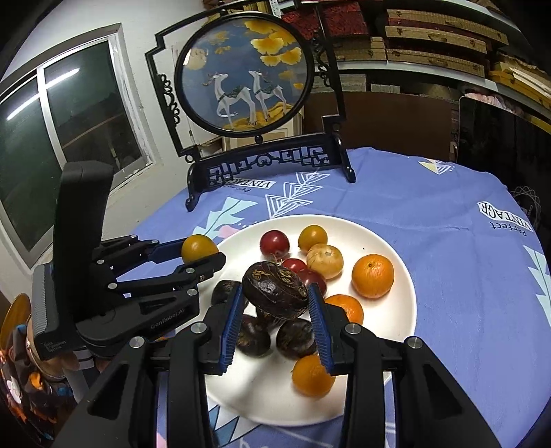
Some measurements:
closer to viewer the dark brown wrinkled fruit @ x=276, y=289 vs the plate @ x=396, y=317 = dark brown wrinkled fruit
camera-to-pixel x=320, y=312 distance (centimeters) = 9.1
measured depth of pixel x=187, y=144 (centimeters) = 128.4
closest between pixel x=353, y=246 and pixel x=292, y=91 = pixel x=353, y=246
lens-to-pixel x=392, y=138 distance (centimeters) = 88.1
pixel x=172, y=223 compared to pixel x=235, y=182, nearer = pixel x=172, y=223
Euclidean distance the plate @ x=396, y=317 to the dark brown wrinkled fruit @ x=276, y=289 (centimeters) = 13.7
